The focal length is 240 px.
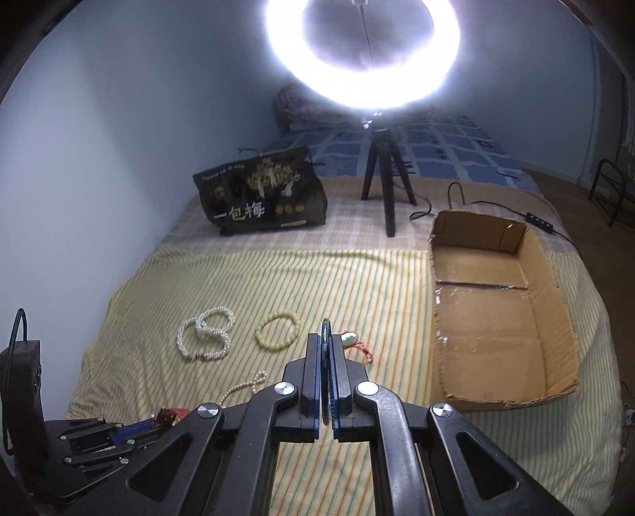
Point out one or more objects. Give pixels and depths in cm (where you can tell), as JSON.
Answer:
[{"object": "watch", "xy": [171, 415], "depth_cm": 15.0}, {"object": "bangle", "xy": [326, 328]}, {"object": "black bag", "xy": [262, 199], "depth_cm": 42.8}, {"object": "ring-light tripod", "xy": [387, 175]}, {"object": "open box", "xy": [496, 330], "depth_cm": 24.1}]

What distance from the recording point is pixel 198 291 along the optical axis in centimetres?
38.5

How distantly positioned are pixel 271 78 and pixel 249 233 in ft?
3.250

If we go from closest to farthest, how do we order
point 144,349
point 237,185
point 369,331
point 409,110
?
point 369,331 < point 144,349 < point 237,185 < point 409,110

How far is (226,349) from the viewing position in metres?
0.300

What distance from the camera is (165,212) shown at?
0.553 meters

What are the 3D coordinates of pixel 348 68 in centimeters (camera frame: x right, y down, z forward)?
(4.0, -29.6, 25.5)

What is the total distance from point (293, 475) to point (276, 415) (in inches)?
8.03

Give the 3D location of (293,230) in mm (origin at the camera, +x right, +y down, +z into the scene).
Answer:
(-51, -86, 456)

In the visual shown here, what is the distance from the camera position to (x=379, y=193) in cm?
49.4

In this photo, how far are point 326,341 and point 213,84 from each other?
91.5cm

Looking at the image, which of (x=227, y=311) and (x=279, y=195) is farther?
(x=279, y=195)

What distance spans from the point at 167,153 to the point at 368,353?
681mm

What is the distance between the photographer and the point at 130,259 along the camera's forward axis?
459 millimetres

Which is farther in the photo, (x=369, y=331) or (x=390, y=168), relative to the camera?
(x=390, y=168)

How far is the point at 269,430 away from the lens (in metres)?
0.054

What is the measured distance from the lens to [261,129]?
0.925 metres

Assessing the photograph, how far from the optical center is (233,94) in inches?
27.52
